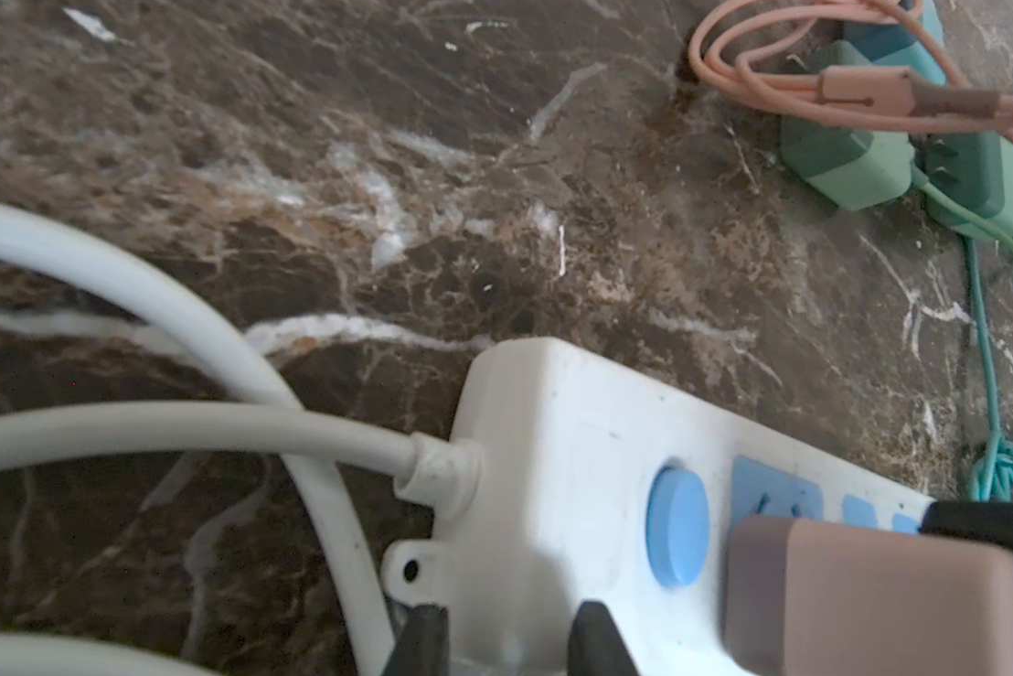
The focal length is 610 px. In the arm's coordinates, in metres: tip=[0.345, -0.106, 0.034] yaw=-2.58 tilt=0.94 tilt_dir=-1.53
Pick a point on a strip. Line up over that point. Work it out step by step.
Strip: pixel (588, 427)
Going straight down, the gripper lands at: (501, 646)
Gap right in the picture ~ 0.015 m
Gap up in the picture ~ 0.032 m
Picture right, in the arm's axes = (cos(yaw), sin(yaw)) = (cos(-2.58), sin(-2.58)) = (-0.846, -0.533)
Picture up, in the arm's axes = (-sin(yaw), cos(yaw)) = (0.533, -0.846)
Move = gap right * picture right + gap up * picture up = 0.015 * (-0.846, -0.533) + 0.032 * (0.533, -0.846) = (0.004, -0.035) m
Target = tip + move = (0.345, -0.106) + (0.004, -0.035) = (0.349, -0.141) m
Length of the move = sqrt(0.004**2 + (-0.035)**2) = 0.035 m
Lined up already (within 0.02 m)? 0.035 >= 0.02, so no
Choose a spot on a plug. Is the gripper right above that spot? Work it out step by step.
Plug: pixel (871, 626)
Going straight down, the gripper lands at: (501, 646)
Gap right in the picture ~ 0.047 m
Gap up in the picture ~ 0.002 m
Picture right, in the arm's axes = (cos(yaw), sin(yaw)) = (cos(-2.58), sin(-2.58)) = (-0.846, -0.533)
Picture up, in the arm's axes = (-sin(yaw), cos(yaw)) = (0.533, -0.846)
Move = gap right * picture right + gap up * picture up = 0.047 * (-0.846, -0.533) + 0.002 * (0.533, -0.846) = (-0.039, -0.027) m
Target = tip + move = (0.345, -0.106) + (-0.039, -0.027) = (0.306, -0.133) m
Length of the move = sqrt((-0.039)**2 + (-0.027)**2) = 0.047 m
Lined up (within 0.02 m)? 0.047 >= 0.02, so no
